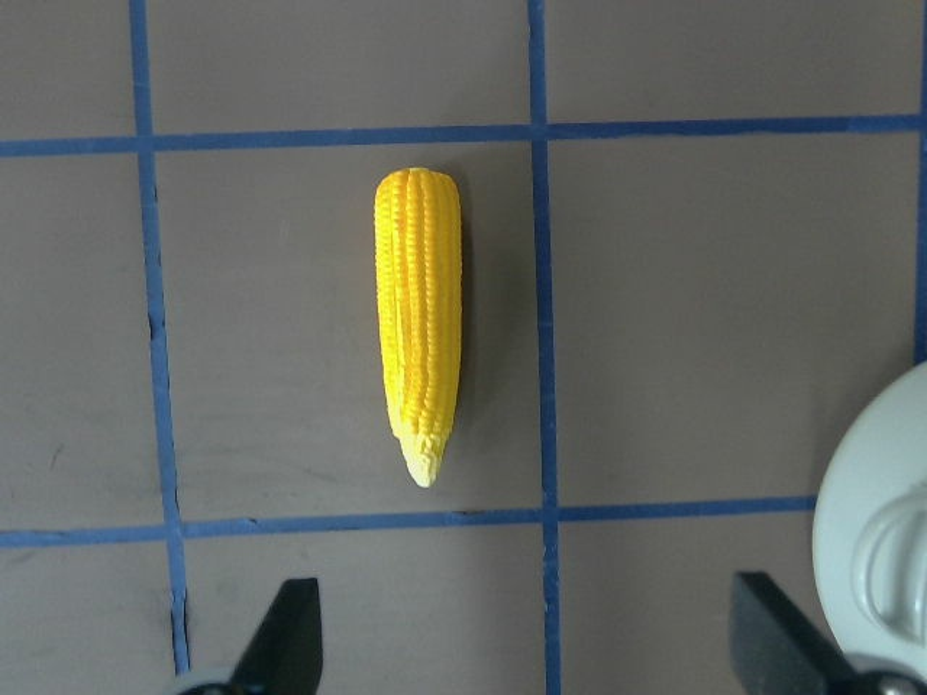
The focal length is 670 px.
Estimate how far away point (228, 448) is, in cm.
42.6
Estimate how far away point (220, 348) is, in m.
0.421
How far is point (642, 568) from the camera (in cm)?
43.9
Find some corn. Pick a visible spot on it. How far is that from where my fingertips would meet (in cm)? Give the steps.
Where the fingertips would meet: pixel (519, 590), depth ≈ 16.0 cm
Corn: pixel (416, 209), depth ≈ 37.3 cm
Forward = object depth − fingertip depth = 37.3 − 16.0 = 21.3 cm
Right of the fingertips ≈ -4.2 cm
Down from the fingertips ≈ -13.5 cm
Total distance = √(forward² + right² + down²) = √(21.3² + (-4.2)² + (-13.5)²) = 25.6 cm
